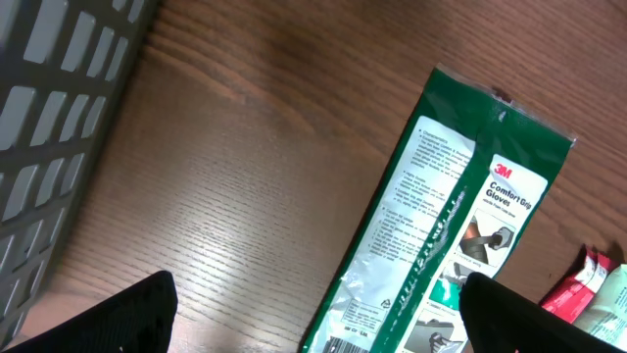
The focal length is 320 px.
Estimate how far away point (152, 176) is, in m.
0.243
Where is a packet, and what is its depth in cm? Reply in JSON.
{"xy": [477, 158], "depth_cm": 25.4}
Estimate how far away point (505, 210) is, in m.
0.261
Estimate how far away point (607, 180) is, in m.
0.286
